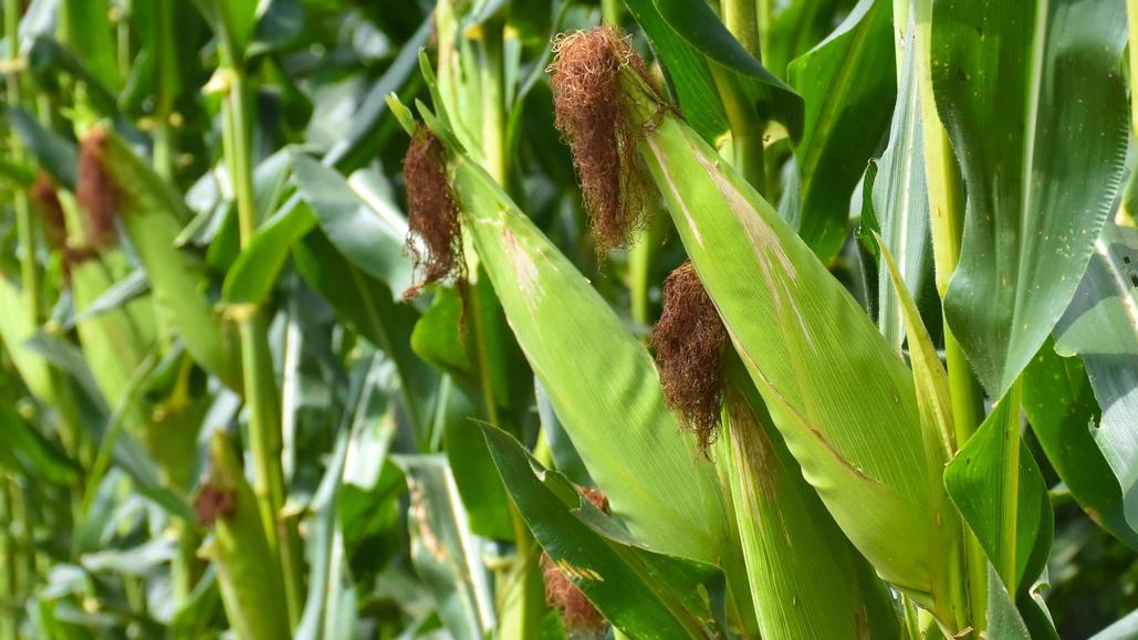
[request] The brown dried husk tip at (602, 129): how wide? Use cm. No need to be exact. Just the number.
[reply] 5
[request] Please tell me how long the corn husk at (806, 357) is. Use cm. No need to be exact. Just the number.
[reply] 25
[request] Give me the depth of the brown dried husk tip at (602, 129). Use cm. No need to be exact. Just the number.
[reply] 89
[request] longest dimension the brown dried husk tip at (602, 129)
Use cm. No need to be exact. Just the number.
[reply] 9
